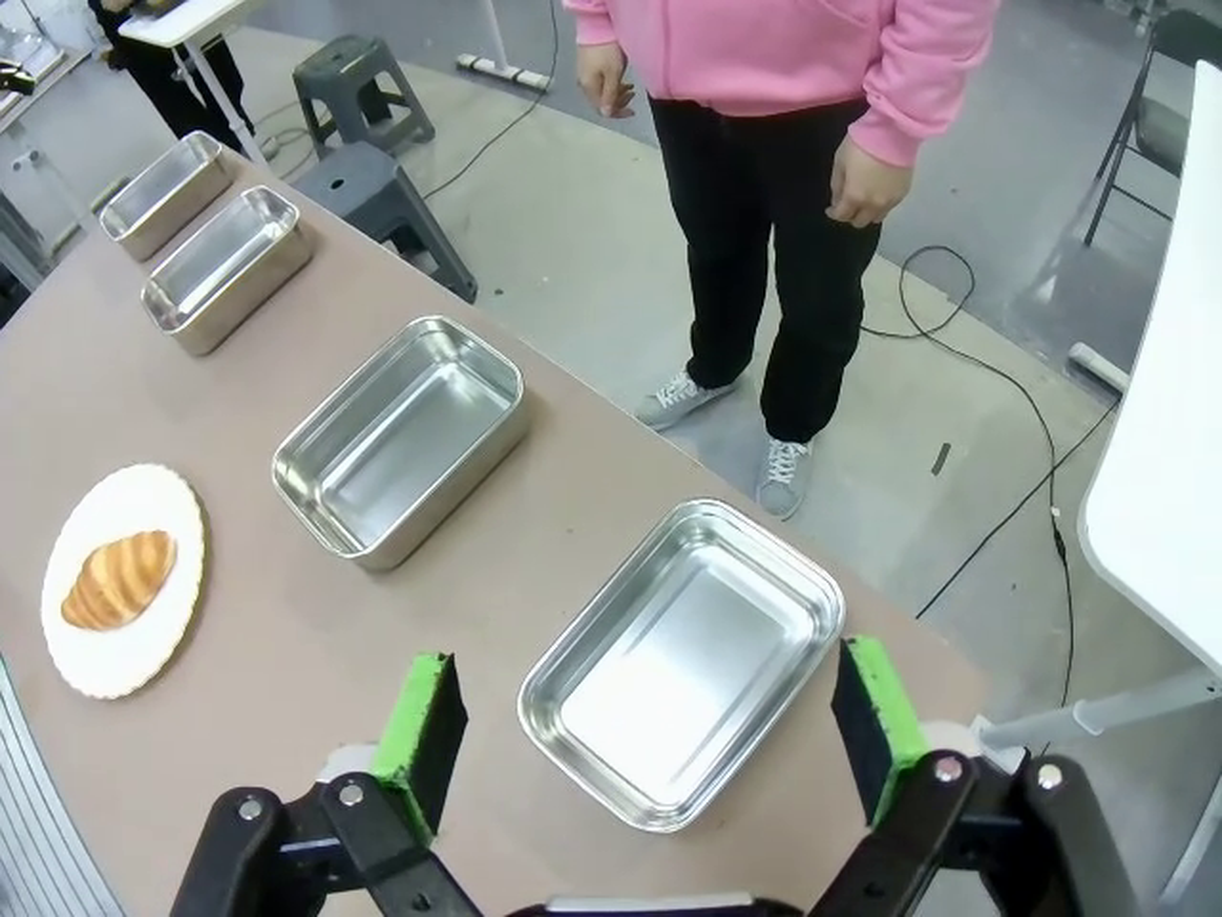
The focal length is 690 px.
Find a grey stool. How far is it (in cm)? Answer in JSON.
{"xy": [337, 77], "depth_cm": 175.3}
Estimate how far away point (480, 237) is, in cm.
193.4
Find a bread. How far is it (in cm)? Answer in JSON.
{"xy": [121, 577], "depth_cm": 47.2}
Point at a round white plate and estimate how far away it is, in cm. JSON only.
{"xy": [142, 497], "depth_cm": 53.8}
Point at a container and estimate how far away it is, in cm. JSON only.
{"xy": [426, 419], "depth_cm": 54.5}
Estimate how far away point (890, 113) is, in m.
0.572
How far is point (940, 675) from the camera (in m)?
0.410
